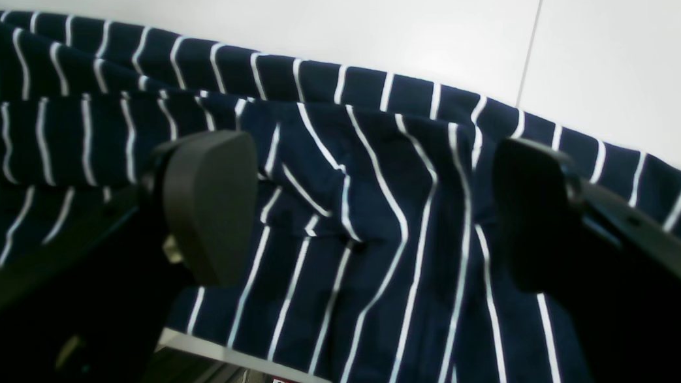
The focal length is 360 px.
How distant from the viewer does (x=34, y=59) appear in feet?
0.829

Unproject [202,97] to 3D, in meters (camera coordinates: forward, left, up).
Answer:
(0.234, 0.086, 0.059)

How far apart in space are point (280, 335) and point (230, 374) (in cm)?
20.0

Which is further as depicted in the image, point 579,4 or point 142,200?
point 579,4

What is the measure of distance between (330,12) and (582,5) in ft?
0.529

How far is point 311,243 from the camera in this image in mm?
229

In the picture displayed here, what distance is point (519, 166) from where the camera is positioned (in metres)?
0.082

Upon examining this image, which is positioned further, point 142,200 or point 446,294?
point 446,294

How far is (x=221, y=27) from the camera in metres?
0.244

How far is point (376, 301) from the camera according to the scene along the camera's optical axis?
0.715 ft

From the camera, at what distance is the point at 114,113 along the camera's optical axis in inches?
9.67

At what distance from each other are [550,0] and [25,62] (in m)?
0.347

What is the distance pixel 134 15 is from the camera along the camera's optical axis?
0.253 meters

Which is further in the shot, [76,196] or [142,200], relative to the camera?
[76,196]

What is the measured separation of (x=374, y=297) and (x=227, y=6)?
8.36 inches

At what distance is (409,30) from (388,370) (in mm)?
212

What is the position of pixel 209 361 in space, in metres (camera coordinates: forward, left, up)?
(0.345, 0.121, -0.158)

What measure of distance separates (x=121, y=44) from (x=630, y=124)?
1.092ft

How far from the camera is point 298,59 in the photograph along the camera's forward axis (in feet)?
0.738

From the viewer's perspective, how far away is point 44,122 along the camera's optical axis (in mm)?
251

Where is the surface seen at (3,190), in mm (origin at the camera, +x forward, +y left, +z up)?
(262, 230, 1)
